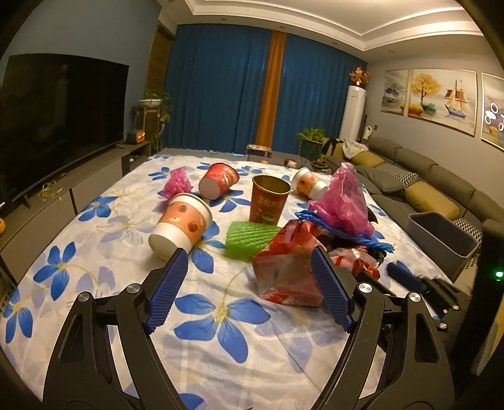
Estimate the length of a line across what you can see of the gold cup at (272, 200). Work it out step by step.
True size ≈ 5.7 cm
Edges: (251, 197), (285, 202)
Size in the image = √((285 - 251)² + (202 - 197)²) = 34 px
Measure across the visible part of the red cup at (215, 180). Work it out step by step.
True size ≈ 6.3 cm
Edges: (206, 171), (227, 191)
Size in the image = √((227 - 206)² + (191 - 171)²) = 29 px
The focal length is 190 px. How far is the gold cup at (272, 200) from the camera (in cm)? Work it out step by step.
Distance from the camera = focal length × true size / size in the image = 190 × 5.7 / 34 = 31.9 cm
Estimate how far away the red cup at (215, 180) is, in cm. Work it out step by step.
Distance from the camera = focal length × true size / size in the image = 190 × 6.3 / 29 = 41.3 cm
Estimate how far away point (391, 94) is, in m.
2.125
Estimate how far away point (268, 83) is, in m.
2.835
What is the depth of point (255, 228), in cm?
29.3
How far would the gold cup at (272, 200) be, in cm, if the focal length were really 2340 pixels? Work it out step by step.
Distance from the camera = focal length × true size / size in the image = 2340 × 5.7 / 34 = 392.3 cm
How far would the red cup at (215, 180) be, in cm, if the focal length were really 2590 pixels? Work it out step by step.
Distance from the camera = focal length × true size / size in the image = 2590 × 6.3 / 29 = 562.7 cm
